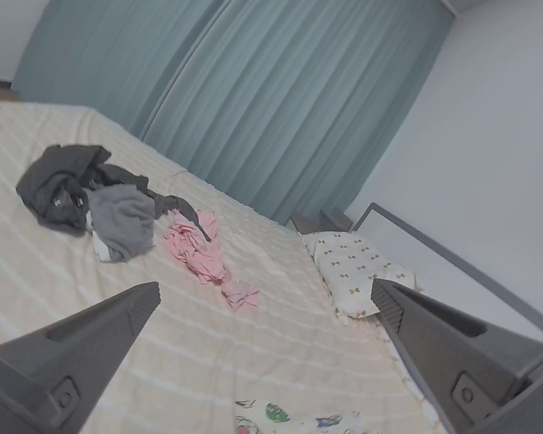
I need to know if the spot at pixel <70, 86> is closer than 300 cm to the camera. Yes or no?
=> Yes.
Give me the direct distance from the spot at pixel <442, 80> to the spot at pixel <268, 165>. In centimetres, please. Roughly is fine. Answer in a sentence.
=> The spot at pixel <268, 165> lies at a distance from the spot at pixel <442, 80> of about 155 cm.
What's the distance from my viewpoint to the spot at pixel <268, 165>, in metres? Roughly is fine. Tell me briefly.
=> The depth of the spot at pixel <268, 165> is 1.65 m.
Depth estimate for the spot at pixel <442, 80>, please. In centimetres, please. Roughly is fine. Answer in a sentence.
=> The spot at pixel <442, 80> lies at roughly 129 cm from the camera.
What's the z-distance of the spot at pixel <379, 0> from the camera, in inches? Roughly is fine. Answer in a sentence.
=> The distance between the lens and the spot at pixel <379, 0> is 48 in.
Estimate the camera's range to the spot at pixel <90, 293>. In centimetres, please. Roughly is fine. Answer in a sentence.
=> The spot at pixel <90, 293> lies at roughly 36 cm from the camera.
